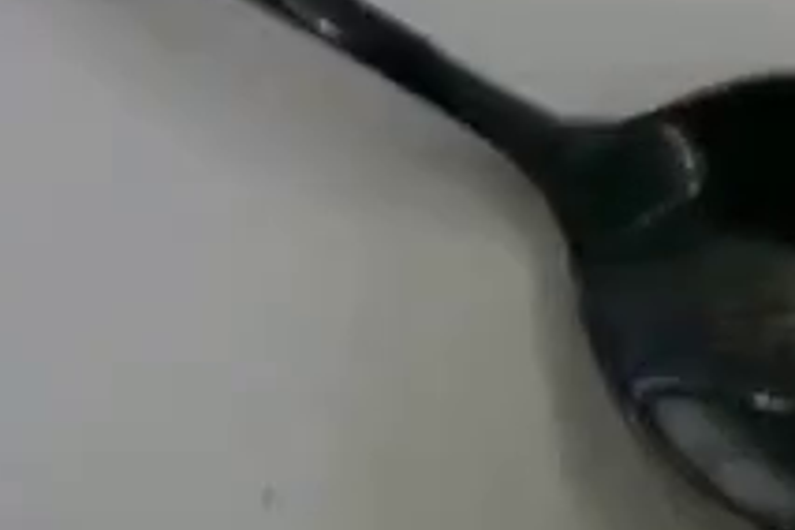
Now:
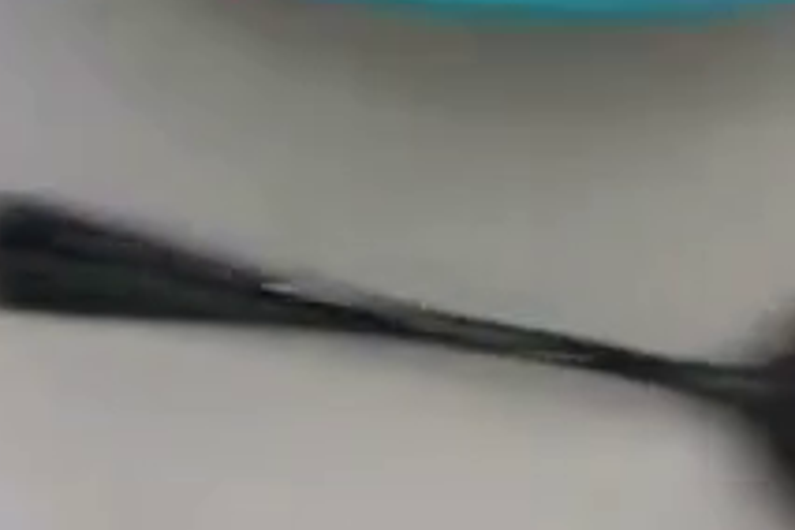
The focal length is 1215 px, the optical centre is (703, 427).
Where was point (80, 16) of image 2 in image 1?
out of view
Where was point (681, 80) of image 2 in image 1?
out of view
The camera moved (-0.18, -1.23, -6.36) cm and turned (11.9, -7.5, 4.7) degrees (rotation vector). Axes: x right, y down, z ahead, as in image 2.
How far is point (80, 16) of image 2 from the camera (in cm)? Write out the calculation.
Match in image 1: out of view, so can't triangulate
Estimated depth ≈ 18.7 cm
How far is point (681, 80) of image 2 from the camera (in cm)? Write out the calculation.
Match in image 1: out of view, so can't triangulate
Estimated depth ≈ 18.8 cm
